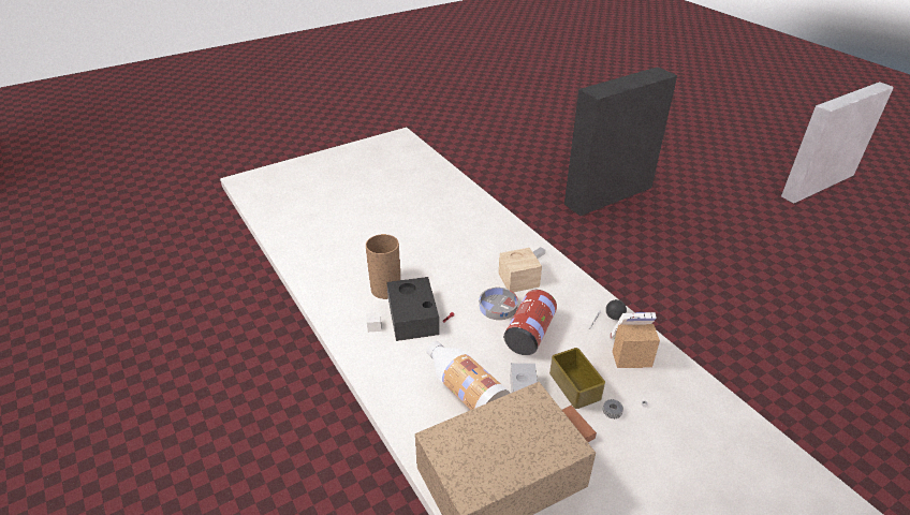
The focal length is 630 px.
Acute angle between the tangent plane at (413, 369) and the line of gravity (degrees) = 90°
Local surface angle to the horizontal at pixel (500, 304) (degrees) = 0°
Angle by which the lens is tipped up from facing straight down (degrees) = 52°
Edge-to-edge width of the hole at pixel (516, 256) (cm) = 2.7 cm
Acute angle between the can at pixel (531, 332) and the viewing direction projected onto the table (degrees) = 25°
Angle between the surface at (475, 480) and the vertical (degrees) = 90°
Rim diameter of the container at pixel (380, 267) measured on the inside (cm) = 6.1 cm
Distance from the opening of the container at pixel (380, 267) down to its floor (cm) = 11.1 cm
